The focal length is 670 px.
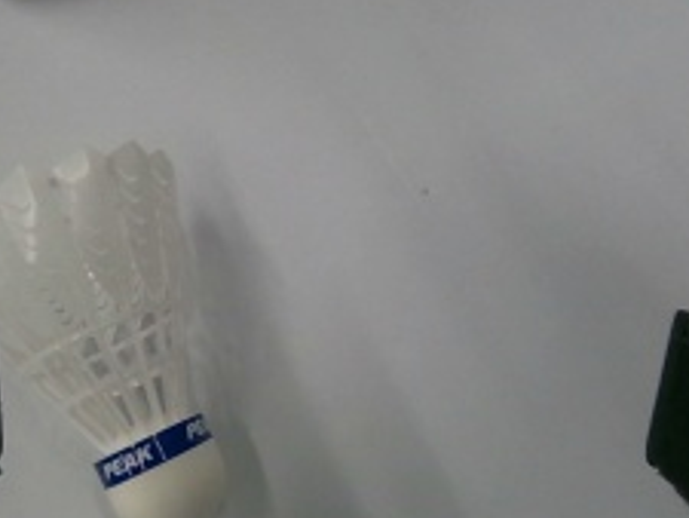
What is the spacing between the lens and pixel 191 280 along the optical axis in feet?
0.574

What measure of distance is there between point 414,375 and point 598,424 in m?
0.042

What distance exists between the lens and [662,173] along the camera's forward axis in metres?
0.189

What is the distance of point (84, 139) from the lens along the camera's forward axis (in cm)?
19.4

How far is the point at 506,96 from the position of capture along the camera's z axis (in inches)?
7.85

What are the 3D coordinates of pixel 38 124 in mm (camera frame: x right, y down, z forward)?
(-95, -42, 197)

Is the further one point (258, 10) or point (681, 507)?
point (258, 10)

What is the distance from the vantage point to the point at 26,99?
20.1 cm

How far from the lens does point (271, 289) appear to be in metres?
0.173

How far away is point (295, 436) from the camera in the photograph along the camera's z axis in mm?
158

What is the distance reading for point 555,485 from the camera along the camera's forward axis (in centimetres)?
15.3

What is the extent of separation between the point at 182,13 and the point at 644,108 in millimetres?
142

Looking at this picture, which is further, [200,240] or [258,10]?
[258,10]

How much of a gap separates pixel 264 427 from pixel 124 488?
40mm

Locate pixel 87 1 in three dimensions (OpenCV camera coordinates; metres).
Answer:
(-0.087, -0.087, 0.218)

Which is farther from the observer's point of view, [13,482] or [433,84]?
[433,84]

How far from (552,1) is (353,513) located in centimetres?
16.2

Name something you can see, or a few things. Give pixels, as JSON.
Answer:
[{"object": "shuttlecock", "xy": [117, 326]}]
